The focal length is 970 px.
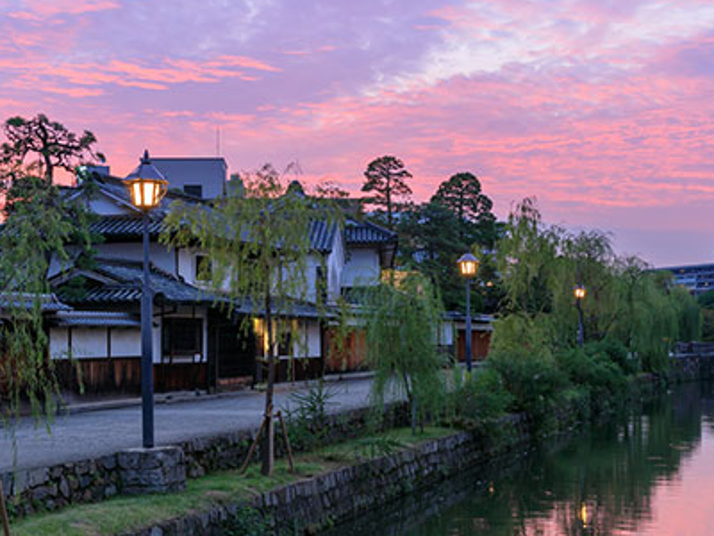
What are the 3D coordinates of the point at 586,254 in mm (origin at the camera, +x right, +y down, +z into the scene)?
(10273, -581, 43425)

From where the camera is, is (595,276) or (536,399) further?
(595,276)

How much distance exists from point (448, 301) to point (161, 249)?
23.4m

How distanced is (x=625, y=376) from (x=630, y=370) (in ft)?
14.6

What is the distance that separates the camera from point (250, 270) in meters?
15.8

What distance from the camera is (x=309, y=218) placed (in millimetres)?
16130

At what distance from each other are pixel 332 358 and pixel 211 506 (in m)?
23.8

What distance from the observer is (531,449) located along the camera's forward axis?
92.9 feet

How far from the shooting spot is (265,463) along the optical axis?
1537 centimetres

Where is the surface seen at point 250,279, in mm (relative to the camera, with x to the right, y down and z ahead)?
(-1731, 195, 15767)

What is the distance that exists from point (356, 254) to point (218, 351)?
1612 centimetres

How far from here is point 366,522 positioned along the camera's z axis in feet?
55.5

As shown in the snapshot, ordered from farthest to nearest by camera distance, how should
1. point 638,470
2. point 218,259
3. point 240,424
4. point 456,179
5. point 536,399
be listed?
point 456,179
point 536,399
point 638,470
point 240,424
point 218,259

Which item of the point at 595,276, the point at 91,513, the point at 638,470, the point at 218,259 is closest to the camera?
the point at 91,513

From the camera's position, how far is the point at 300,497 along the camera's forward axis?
49.2 ft

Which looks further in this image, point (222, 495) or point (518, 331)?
point (518, 331)

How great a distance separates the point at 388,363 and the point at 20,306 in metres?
12.0

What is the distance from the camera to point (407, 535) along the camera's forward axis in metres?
16.2

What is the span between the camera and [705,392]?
57.5 meters

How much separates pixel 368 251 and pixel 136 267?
56.7 feet

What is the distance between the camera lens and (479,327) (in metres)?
49.0

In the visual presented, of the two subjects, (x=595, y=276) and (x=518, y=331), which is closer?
(x=518, y=331)

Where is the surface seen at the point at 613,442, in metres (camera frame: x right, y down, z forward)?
(8.11, 5.52, 30.43)
